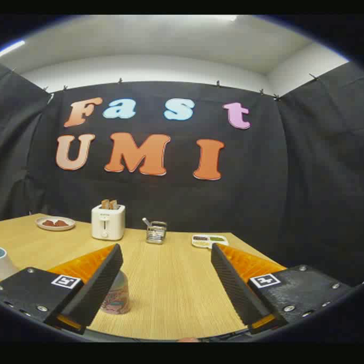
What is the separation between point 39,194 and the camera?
0.97m

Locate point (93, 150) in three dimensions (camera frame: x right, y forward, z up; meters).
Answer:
(-0.577, 1.017, 0.241)

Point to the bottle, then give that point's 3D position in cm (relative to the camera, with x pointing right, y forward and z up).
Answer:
[117,294], at (-10.1, 21.1, -21.6)

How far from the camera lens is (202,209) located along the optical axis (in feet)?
3.33

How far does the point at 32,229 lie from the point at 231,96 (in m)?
1.59

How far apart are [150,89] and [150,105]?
18.0 centimetres

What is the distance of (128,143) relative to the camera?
1028 millimetres

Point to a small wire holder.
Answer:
[155,232]

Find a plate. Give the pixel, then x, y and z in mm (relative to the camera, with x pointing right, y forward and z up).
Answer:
(56,223), at (-671, 719, -262)

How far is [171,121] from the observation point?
3.441 feet

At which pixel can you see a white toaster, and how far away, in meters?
(107, 222), 0.689 meters

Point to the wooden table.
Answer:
(168,286)

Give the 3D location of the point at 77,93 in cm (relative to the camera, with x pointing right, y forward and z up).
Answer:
(-84.6, 104.8, 86.7)

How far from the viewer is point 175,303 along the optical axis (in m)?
0.30

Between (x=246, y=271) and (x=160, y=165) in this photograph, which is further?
(x=160, y=165)

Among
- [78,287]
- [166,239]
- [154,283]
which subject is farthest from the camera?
[166,239]

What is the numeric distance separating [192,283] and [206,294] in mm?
73

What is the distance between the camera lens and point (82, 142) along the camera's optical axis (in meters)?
1.02

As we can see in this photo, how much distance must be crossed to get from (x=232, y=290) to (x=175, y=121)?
110.2 cm

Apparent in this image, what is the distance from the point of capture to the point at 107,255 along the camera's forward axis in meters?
0.12

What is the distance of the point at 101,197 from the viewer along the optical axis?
1.00 meters

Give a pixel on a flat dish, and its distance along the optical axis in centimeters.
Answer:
(209, 239), 83.1 centimeters

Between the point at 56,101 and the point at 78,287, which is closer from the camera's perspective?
the point at 78,287
